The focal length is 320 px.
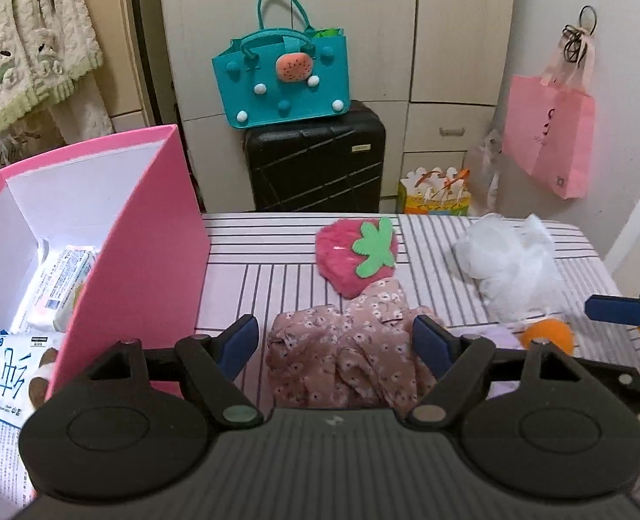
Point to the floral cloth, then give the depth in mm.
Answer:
[350, 359], 148 mm

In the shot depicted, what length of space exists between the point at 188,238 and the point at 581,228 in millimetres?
870

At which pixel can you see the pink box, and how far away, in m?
[126, 255], 0.123 m

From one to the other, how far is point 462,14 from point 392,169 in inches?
23.58

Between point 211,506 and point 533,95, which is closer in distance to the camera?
point 211,506

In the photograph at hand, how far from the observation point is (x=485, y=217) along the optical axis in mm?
223

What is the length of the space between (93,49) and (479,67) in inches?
47.18

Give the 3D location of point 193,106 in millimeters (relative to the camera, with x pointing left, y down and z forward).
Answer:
(377, -445, 817)

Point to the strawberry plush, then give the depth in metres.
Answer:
(357,255), 0.206 metres

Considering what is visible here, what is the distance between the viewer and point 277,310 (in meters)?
0.220

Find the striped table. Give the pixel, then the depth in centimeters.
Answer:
(286, 255), 25.5 centimeters

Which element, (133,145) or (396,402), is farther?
(133,145)

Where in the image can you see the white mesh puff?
(508,264)

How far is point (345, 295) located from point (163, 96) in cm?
102.7

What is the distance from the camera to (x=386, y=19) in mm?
700

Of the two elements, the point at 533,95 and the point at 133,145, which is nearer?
the point at 133,145

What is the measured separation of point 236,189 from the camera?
1059mm

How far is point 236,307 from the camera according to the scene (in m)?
0.222

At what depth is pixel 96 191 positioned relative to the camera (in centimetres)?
20.9

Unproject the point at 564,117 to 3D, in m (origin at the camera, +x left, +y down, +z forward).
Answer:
(-0.584, -0.336, 0.549)

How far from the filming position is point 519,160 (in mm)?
760

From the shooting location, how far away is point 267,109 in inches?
27.34
